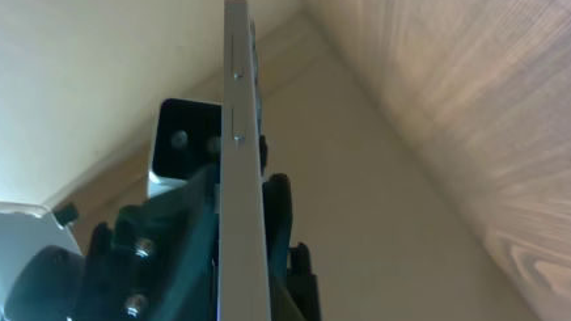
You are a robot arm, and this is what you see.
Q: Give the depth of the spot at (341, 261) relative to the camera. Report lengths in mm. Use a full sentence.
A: Measured from the camera, the spot at (341, 261) is 835 mm away.
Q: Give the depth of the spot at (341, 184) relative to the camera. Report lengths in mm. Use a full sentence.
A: Measured from the camera, the spot at (341, 184) is 852 mm away.
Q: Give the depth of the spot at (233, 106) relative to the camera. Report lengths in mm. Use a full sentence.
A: Measured from the camera, the spot at (233, 106) is 101 mm away.
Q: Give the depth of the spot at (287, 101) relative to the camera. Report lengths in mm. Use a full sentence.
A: Measured from the camera, the spot at (287, 101) is 885 mm away.
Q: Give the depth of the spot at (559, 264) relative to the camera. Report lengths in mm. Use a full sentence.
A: Measured from the camera, the spot at (559, 264) is 535 mm away.
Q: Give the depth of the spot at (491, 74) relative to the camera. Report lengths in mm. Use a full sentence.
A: Measured from the camera, the spot at (491, 74) is 377 mm away.
